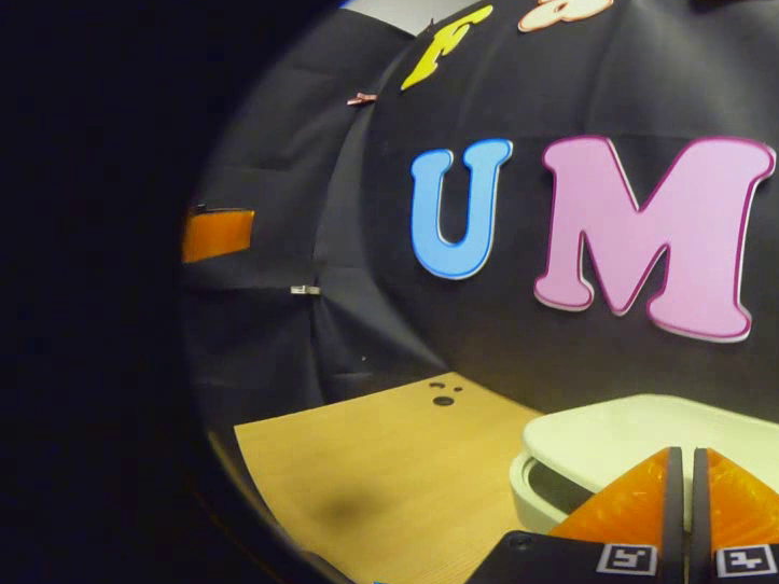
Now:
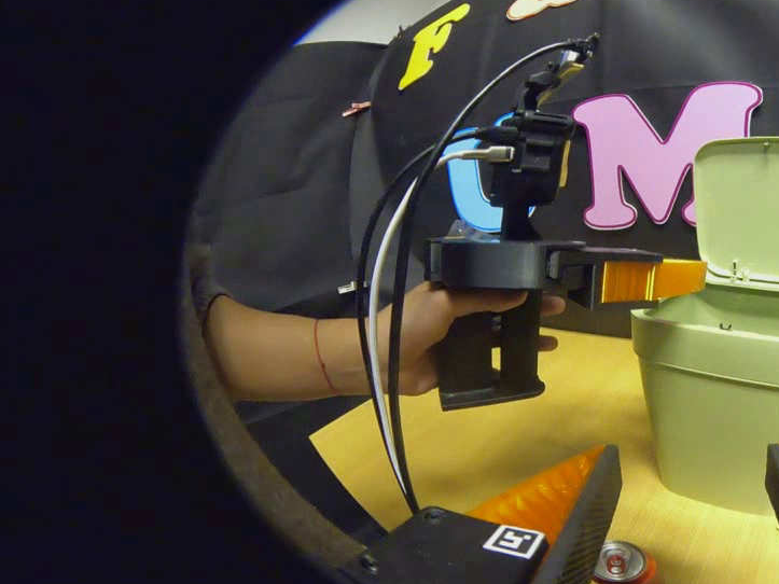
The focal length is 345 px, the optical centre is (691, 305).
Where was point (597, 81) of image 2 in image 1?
[581, 117]
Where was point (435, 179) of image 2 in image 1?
[402, 197]
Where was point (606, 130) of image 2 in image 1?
[575, 183]
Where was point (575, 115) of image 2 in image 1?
[546, 157]
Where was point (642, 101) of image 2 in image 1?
[625, 151]
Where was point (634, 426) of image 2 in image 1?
hidden
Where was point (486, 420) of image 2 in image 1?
[392, 486]
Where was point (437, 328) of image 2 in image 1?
moved
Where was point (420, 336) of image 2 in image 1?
moved
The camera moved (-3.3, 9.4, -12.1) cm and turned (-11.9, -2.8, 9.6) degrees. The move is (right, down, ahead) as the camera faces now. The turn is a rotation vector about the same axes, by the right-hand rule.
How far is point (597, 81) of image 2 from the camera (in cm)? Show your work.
Match in image 1: (581, 117)
Lens distortion: too large to triangulate
Depth by eye ≈ 49.6 cm
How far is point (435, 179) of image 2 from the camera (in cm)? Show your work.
Match in image 1: (402, 197)
Lens distortion: too large to triangulate
Depth by eye ≈ 63.2 cm
